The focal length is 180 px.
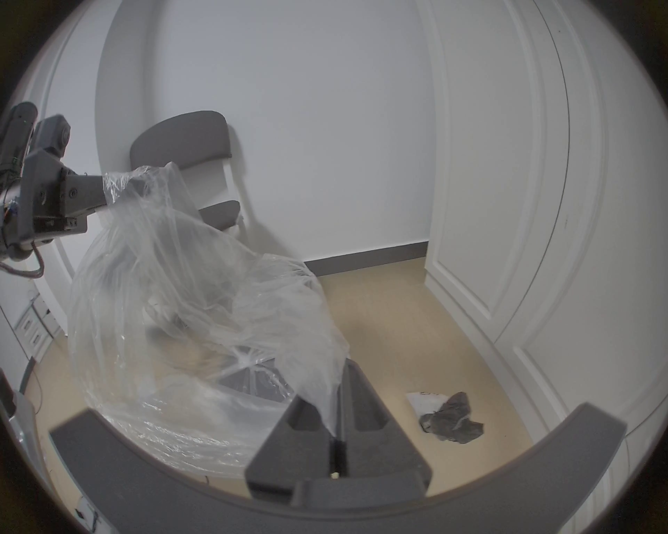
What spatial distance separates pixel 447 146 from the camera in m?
0.402

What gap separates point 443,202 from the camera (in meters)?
0.493

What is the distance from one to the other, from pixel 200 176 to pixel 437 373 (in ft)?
3.468

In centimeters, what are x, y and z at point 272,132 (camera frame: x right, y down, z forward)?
(-22.6, -49.5, 53.9)

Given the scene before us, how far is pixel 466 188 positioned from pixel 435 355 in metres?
0.482

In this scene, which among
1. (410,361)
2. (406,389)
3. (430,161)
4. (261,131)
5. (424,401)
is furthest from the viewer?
(430,161)

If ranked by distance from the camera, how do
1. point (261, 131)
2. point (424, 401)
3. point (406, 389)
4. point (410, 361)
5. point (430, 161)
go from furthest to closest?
1. point (430, 161)
2. point (261, 131)
3. point (410, 361)
4. point (406, 389)
5. point (424, 401)

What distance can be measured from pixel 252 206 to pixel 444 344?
86.3 centimetres

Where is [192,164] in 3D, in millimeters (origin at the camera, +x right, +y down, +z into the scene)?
(-487, -358, 461)

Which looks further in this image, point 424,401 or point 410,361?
point 410,361

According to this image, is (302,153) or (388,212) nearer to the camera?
(302,153)

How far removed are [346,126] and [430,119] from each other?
376 millimetres

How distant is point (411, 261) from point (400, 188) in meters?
0.380

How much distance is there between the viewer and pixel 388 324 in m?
0.589

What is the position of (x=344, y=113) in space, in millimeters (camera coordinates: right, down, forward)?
(40, -574, 536)

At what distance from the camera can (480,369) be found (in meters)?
0.386

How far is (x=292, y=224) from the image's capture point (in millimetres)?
742

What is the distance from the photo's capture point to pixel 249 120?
19.60 inches

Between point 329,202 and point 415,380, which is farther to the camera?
point 329,202

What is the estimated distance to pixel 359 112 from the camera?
0.539 m

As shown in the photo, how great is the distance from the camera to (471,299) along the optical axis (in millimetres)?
445

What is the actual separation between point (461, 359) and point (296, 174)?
85.0 cm

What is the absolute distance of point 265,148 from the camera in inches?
22.25
